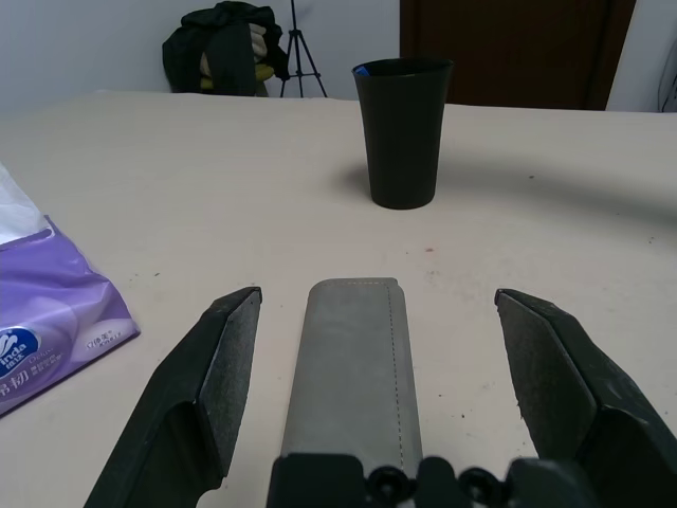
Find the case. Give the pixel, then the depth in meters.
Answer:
(354, 361), 0.198 meters

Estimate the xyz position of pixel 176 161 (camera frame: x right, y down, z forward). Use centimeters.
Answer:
(-21.0, -12.4, 52.9)

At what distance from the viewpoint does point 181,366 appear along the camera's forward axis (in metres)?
0.083

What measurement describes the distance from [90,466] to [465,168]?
1.308 feet

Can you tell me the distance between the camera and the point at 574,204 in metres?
0.354

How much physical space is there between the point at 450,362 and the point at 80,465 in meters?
0.190

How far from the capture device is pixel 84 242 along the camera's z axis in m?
0.371

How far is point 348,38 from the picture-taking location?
2.163 metres

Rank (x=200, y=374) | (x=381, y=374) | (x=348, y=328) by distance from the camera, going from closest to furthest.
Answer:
(x=200, y=374), (x=381, y=374), (x=348, y=328)

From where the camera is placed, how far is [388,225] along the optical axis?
35.2 centimetres

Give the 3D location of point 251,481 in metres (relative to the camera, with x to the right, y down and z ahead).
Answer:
(-0.039, 0.097, 0.179)

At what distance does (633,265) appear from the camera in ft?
0.921

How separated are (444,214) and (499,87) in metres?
1.957

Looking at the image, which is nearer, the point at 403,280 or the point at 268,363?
the point at 268,363

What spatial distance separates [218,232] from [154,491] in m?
0.317

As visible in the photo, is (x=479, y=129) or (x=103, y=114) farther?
(x=103, y=114)

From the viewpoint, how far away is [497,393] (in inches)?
8.16

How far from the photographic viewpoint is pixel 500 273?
0.935 feet
